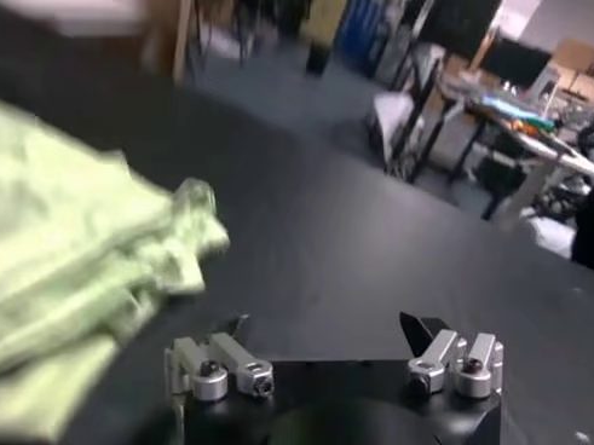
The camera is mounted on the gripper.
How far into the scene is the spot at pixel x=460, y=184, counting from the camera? About 3.42 metres
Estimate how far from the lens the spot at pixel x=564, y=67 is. About 5.74 metres
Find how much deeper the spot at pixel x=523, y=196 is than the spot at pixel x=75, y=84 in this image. About 1.02 metres
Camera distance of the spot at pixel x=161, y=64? About 1.28 metres
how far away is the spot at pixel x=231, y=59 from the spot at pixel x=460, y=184 About 2.70 metres
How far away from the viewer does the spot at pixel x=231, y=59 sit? About 4.32 metres
